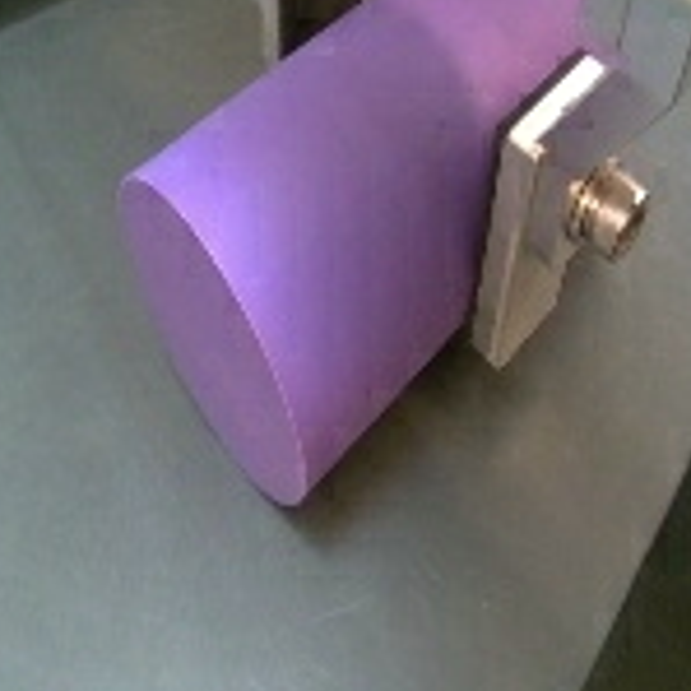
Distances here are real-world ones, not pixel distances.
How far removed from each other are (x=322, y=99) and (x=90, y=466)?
0.069 m

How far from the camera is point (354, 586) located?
0.128 m

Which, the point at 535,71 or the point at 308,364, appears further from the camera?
the point at 535,71

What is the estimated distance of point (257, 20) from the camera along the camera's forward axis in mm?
213

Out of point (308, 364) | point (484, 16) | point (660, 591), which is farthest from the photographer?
point (484, 16)

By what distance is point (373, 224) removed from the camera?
0.121m

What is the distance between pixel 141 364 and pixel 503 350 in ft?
0.245

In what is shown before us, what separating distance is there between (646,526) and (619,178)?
0.165ft

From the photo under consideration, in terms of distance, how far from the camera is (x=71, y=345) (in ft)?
0.515

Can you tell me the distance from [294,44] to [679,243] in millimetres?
93

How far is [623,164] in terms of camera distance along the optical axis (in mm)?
179

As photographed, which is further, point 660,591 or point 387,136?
point 387,136

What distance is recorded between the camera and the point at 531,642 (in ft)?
0.402

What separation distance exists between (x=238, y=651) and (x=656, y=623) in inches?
3.04

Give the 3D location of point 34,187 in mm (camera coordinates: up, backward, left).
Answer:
(29, -182, 77)

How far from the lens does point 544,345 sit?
153mm

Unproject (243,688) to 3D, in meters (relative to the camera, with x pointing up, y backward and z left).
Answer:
(-0.043, -0.120, 0.017)

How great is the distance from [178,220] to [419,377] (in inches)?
2.26

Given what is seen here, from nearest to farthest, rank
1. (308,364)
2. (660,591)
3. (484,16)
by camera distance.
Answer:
1. (660,591)
2. (308,364)
3. (484,16)

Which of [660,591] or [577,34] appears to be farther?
[577,34]

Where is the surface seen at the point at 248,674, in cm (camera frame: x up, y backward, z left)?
(-4.1, -12.1, 1.6)

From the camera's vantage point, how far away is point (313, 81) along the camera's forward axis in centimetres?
12.8

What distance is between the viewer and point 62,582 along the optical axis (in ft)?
0.429
